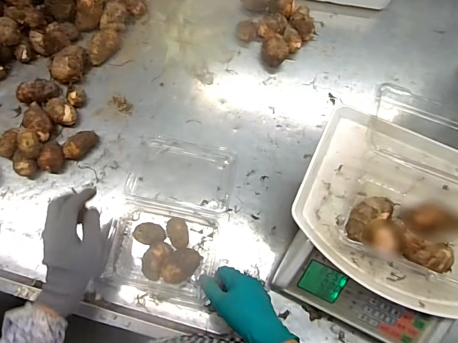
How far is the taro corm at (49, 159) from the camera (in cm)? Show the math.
Edges: (51, 140), (51, 173)
True size ≈ 5.7 cm
Size in pixels = 173 − 140 = 33 px
Focal length ≈ 360 px
Distance from the camera = focal length × true size ÷ size in pixels = 360 × 5.7 ÷ 33 = 62.2 cm
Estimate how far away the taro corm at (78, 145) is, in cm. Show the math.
Edges: (64, 158), (94, 132)
True size ≈ 7.0 cm
Size in pixels = √((94 − 64)² + (158 − 132)²) = 40 px
Distance from the camera = focal length × true size ÷ size in pixels = 360 × 7.0 ÷ 40 = 63.0 cm
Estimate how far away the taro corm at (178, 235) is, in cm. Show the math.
Edges: (177, 217), (177, 249)
True size ≈ 5.1 cm
Size in pixels = 249 − 217 = 32 px
Distance from the camera = focal length × true size ÷ size in pixels = 360 × 5.1 ÷ 32 = 57.4 cm
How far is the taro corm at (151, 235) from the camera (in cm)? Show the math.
Edges: (132, 233), (166, 233)
True size ≈ 5.4 cm
Size in pixels = 166 − 132 = 34 px
Distance from the camera = focal length × true size ÷ size in pixels = 360 × 5.4 ÷ 34 = 57.2 cm
